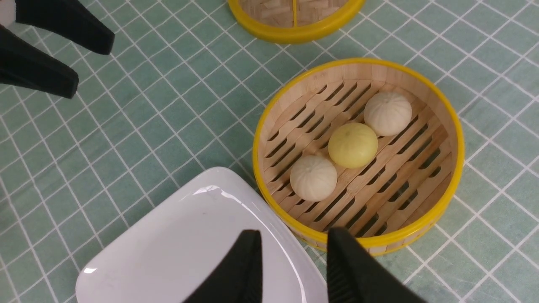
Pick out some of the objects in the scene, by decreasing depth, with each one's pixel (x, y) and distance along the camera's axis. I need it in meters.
- white plastic tray: [167, 254], 0.461 m
- bamboo steamer basket: [389, 203], 0.417 m
- yellow bun: [353, 145], 0.412 m

